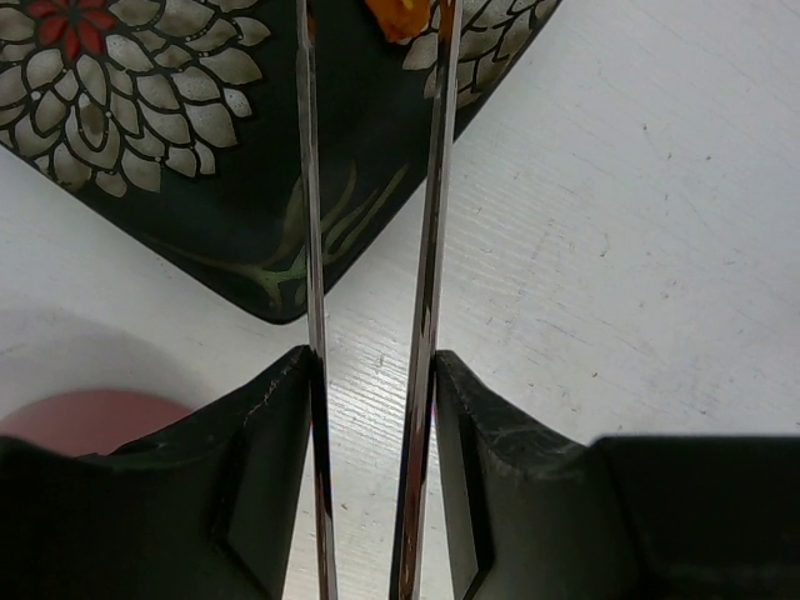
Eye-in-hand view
Q: Within 40 millimetres, is the end effector aimed at the dark patterned plate @ <151, 106>?
A: nope
Q: Determine the axial distance between the fingertips and the dark patterned plate @ <151, 106>. Measure in mm.
A: approximately 96 millimetres
